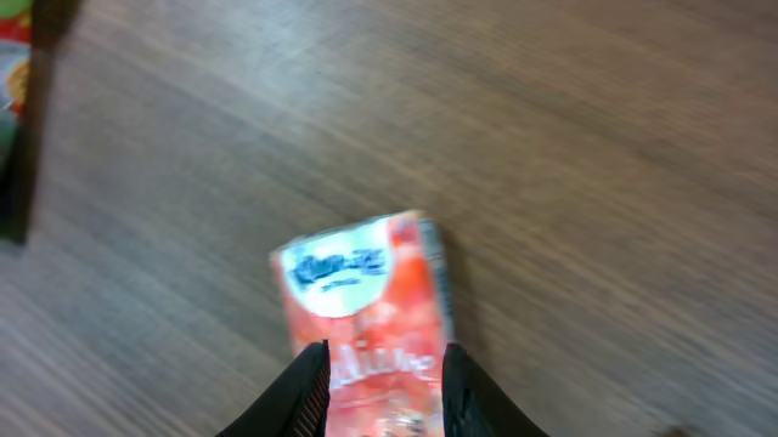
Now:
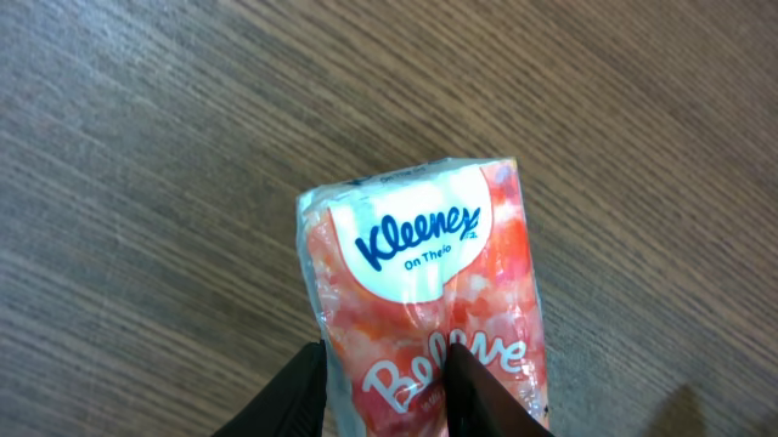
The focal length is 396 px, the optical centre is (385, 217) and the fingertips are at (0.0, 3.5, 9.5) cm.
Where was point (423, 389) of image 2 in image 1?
[344, 388]
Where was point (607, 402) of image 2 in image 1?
[576, 430]
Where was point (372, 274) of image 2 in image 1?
[301, 295]
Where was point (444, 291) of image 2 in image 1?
[356, 312]
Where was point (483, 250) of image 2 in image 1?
[386, 281]
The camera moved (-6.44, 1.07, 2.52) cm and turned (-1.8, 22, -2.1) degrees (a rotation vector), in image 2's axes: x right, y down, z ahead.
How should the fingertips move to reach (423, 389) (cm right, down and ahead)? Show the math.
Match in image 1: (344, 388)
Lens distortion: small
With the camera's turn undone = (344, 388) rotated by (1.8, -22, 2.1) degrees = (170, 389)
Parallax in x = 170 - 423 = -253 px
Pixels from centre = 170 - 385 = -215 px
Depth = (focal length · move right - pixels from centre · move ahead) / parallax = (396 · (-6.44) - (-215) · 2.52) / (-253) = (-2550.24 - (-541.8)) / (-253) = -2008.44 / (-253) = 7.9 cm
Right of the camera = (x - centre x) · depth / focal length = (423 - 385) · 7.9 / 396 = 0.8 cm
Down from the camera = (y - centre y) · depth / focal length = (389 - 217) · 7.9 / 396 = 3.4 cm
Offset = (right, down, depth) - fingertips = (0.8, 3.4, 7.9) - (0.0, 3.5, 9.5) = (0.8, -0.1, -1.6) cm
Between the fingers? yes
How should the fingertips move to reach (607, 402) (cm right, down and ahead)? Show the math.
Match in image 1: (576, 430)
Lens distortion: small
With the camera's turn undone = (576, 430) rotated by (1.8, -22, 2.1) degrees = (403, 399)
Parallax in x = 403 - 607 = -204 px
Pixels from centre = 403 - 385 = 18 px
Depth = (focal length · move right - pixels from centre · move ahead) / parallax = (396 · (-6.44) - 18 · 2.52) / (-204) = (-2550.24 - 45.36) / (-204) = -2595.6 / (-204) = 12.7 cm
Right of the camera = (x - centre x) · depth / focal length = (607 - 385) · 12.7 / 396 = 7.1 cm
Down from the camera = (y - centre y) · depth / focal length = (402 - 217) · 12.7 / 396 = 5.9 cm
Offset = (right, down, depth) - fingertips = (7.1, 5.9, 12.7) - (0.0, 3.5, 9.5) = (7.1, 2.4, 3.2) cm
Between the fingers? no
